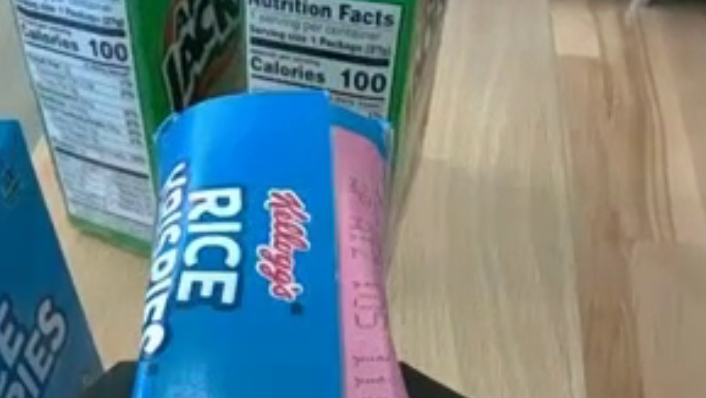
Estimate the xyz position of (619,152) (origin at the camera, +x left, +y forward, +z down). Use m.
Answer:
(-0.160, 0.532, -0.027)

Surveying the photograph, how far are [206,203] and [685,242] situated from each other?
0.431 meters

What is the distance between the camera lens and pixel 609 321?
437 mm

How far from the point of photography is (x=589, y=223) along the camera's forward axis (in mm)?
487

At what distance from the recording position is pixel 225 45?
24.2cm

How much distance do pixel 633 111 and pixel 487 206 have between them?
31.3 cm

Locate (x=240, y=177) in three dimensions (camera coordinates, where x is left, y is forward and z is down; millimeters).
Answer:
(15, 102, -3)

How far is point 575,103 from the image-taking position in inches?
22.24

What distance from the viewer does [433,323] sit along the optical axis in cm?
24.6

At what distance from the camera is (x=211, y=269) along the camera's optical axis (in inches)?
3.57

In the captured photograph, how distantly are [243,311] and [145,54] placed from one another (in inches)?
5.04

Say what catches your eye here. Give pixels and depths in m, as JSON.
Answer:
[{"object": "blue cereal box", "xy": [265, 345], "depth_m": 0.085}]

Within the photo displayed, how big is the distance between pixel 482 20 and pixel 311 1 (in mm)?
196

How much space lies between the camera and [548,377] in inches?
9.28

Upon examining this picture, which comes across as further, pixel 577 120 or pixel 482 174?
pixel 577 120

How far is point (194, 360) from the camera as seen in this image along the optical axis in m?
0.082

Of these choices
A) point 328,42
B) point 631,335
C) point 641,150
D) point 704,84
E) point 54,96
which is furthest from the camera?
point 704,84

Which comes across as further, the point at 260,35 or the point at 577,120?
the point at 577,120
